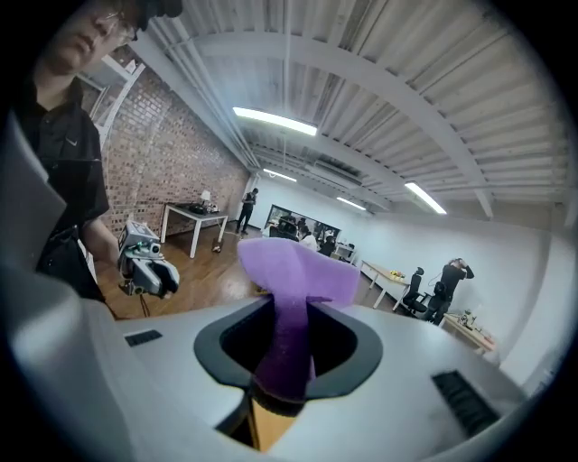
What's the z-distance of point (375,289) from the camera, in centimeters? It's about 338.5 centimeters away.
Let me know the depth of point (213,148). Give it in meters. Close to 2.556 meters.
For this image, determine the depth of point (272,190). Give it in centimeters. 499.1 centimeters, roughly.
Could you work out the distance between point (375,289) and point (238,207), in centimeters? It's about 583.6 centimeters.
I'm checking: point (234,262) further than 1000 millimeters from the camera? Yes
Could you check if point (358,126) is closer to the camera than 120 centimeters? No
